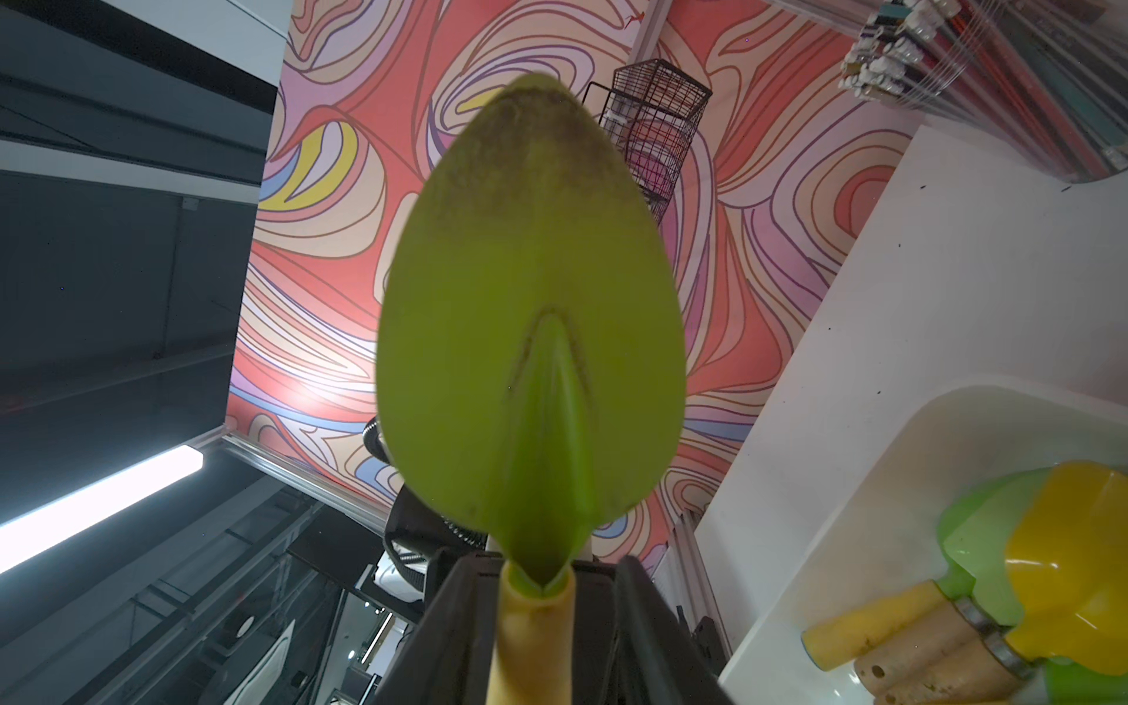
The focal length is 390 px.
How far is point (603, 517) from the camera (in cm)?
9.0
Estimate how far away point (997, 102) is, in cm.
27.4
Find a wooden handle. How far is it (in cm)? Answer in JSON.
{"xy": [840, 640], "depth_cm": 28.8}
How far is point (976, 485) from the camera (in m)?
0.264
